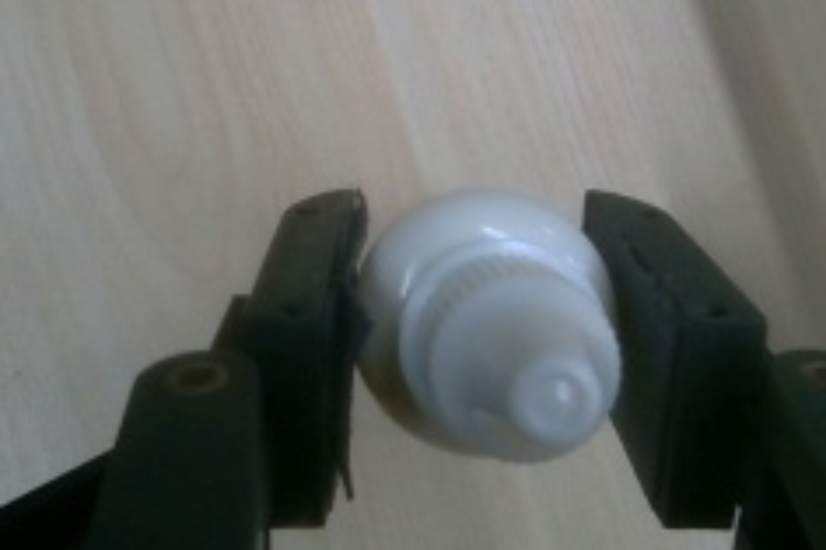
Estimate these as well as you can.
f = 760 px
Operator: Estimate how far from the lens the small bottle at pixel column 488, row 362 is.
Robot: 7.3 centimetres
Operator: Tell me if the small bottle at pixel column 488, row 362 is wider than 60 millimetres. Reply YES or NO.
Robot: NO
